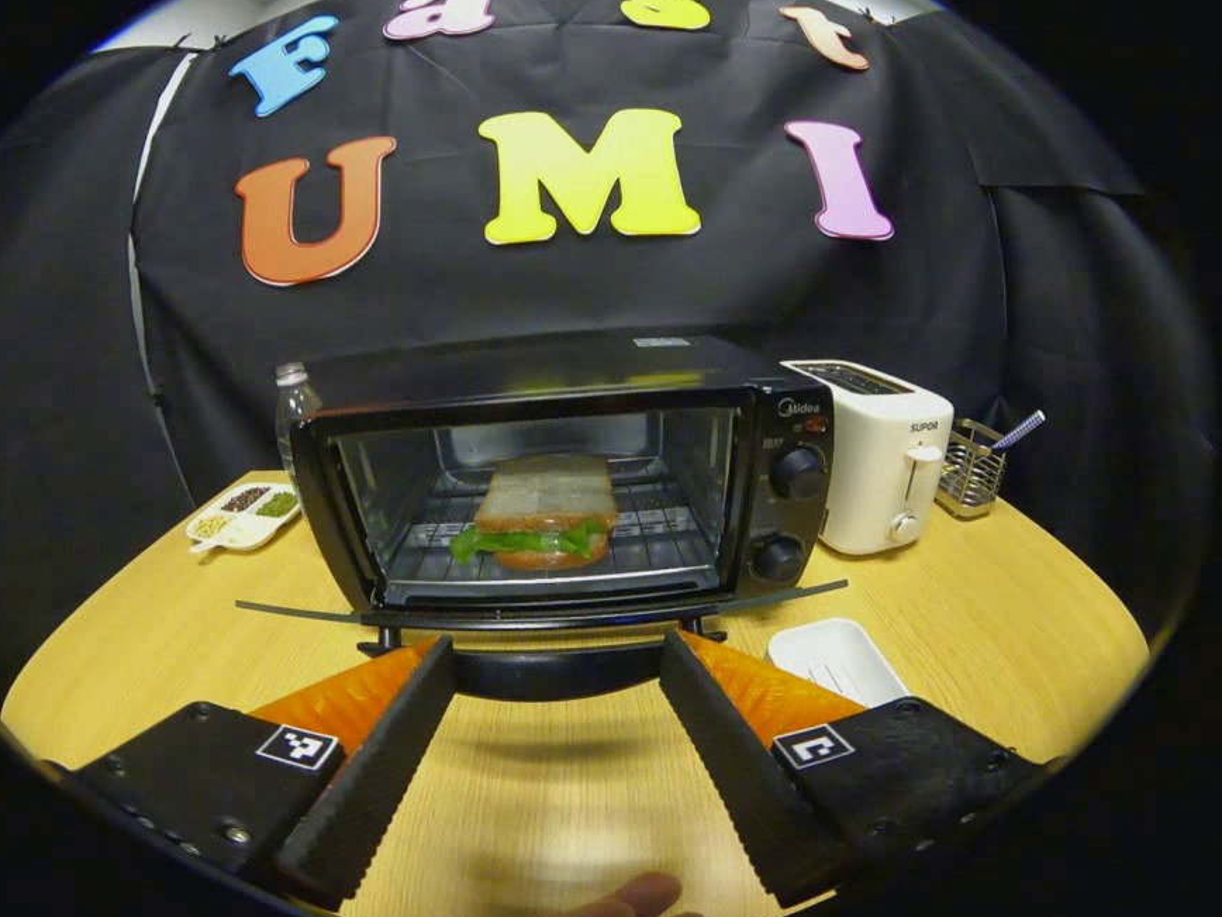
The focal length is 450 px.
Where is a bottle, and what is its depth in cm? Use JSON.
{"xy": [297, 400], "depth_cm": 36.0}
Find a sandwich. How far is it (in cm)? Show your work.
Location: (548, 513)
Edges: (477, 512), (617, 512)
Apparent size = 617 - 477 = 140 px
Actual size ≈ 9.7 cm
Depth = focal length * actual size / apparent size = 450 * 9.7 / 140 = 31.2 cm
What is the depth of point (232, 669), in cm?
24.2
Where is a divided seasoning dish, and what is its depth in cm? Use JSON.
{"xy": [241, 516], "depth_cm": 44.2}
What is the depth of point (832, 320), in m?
0.604
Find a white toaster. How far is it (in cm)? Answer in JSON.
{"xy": [891, 417], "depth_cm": 27.4}
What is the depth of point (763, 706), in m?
0.088
